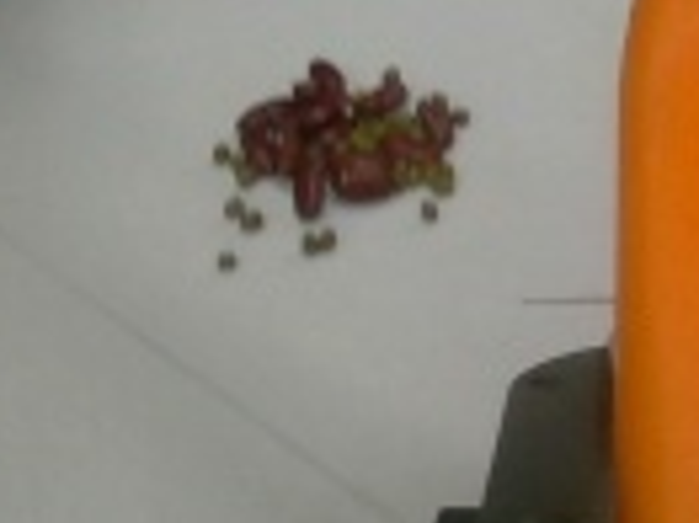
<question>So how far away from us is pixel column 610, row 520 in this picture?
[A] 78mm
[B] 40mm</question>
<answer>[A]</answer>
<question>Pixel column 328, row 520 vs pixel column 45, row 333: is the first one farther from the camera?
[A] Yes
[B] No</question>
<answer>[B]</answer>
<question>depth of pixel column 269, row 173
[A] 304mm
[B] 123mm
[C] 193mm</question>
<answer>[A]</answer>
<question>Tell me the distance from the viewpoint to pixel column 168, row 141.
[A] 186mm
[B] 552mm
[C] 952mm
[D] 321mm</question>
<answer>[D]</answer>
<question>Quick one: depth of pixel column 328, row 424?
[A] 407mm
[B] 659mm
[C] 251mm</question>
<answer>[C]</answer>
